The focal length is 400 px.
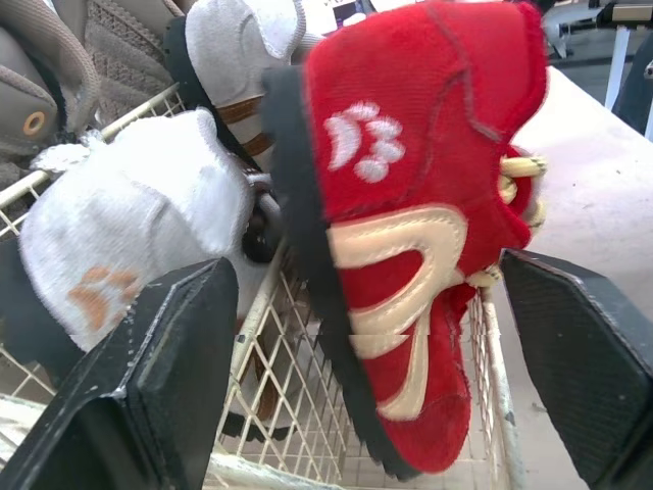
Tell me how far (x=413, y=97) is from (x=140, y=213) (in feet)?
0.235

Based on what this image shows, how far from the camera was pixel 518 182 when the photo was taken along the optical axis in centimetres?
12.1

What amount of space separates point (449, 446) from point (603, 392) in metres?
0.082

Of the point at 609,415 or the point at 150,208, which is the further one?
the point at 150,208

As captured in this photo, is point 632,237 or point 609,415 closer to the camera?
point 609,415

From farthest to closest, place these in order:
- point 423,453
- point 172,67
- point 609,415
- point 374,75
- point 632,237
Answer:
point 632,237 → point 172,67 → point 423,453 → point 374,75 → point 609,415

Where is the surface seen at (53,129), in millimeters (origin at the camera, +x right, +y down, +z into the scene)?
(-91, -36, 132)

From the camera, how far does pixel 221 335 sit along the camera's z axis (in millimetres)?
87

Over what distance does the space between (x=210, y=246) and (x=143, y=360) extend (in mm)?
53

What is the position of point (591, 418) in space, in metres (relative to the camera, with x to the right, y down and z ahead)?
(0.044, 0.030, 0.067)

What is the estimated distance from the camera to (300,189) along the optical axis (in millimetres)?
92

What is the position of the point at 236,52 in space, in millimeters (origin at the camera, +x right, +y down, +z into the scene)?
(-41, -83, 179)

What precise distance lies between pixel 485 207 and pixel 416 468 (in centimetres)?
8.8

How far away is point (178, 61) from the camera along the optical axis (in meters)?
0.183

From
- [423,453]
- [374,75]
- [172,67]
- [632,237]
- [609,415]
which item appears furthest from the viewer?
[632,237]

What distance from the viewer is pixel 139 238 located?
103mm

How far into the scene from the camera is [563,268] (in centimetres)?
7.9

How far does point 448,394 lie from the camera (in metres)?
0.126

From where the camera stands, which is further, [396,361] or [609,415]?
[396,361]

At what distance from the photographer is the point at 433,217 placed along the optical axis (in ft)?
0.315

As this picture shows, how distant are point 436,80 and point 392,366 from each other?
0.241 feet

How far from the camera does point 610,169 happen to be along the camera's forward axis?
0.359m

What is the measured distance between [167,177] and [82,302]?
39 millimetres
